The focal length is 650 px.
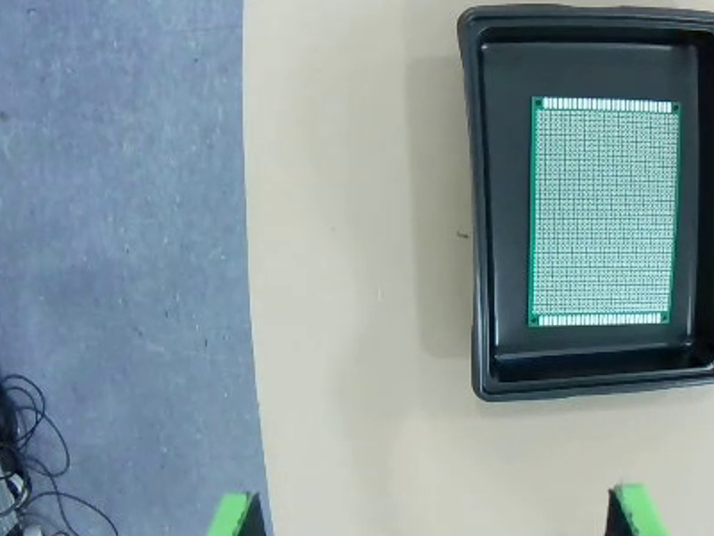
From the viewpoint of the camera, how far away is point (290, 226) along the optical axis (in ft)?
1.093

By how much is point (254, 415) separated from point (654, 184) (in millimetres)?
1161

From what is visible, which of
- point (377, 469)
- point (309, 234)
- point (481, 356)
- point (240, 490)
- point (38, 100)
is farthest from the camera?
point (240, 490)

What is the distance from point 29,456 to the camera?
145.3 cm

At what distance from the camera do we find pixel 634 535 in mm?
108

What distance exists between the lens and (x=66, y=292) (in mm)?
1333

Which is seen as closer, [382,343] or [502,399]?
[502,399]

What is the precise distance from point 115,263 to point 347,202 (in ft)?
3.612

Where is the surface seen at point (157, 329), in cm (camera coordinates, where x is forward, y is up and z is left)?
(132.7, -12.6, 42.6)

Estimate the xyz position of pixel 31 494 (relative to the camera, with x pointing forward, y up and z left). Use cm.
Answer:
(147.7, -57.2, 87.4)

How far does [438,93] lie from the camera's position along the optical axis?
0.313 m

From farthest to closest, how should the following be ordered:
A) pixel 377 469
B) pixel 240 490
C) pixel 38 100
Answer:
pixel 240 490, pixel 38 100, pixel 377 469

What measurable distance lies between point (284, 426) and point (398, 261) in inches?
4.57

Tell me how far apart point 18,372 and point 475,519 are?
137.0 cm

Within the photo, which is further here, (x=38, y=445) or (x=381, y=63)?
(x=38, y=445)

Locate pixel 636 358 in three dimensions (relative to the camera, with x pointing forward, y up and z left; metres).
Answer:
(0.318, -0.047, -0.148)

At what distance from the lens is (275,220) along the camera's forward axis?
33.3 centimetres

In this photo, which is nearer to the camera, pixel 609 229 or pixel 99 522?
pixel 609 229

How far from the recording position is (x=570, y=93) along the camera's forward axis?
0.993 ft

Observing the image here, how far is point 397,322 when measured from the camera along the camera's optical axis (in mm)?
340

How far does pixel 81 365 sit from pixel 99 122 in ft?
1.766

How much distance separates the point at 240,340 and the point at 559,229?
1064mm

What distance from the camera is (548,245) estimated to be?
12.61 inches
